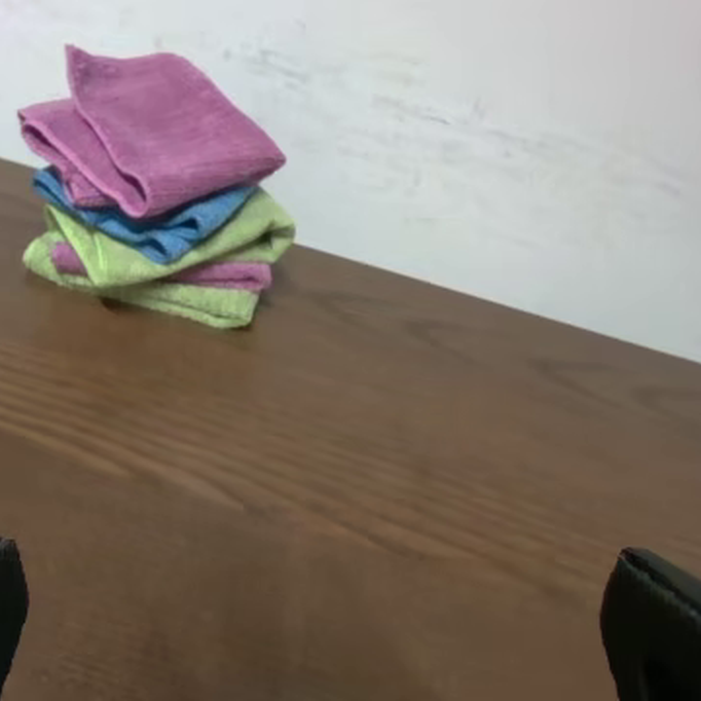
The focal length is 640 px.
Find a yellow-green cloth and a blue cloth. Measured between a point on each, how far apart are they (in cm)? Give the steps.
Yellow-green cloth: pixel (252, 240), depth ≈ 45.5 cm
Blue cloth: pixel (164, 234), depth ≈ 41.8 cm
Gap across the image ≈ 5.4 cm
Depth gap = 45.5 − 41.8 = 3.7 cm
Total distance = √(gap across the image² + depth gap²) = √(5.4² + 3.7²) = 6.5 cm
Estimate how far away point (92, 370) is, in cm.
38.6
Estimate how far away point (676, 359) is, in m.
0.62
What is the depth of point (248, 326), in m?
0.47
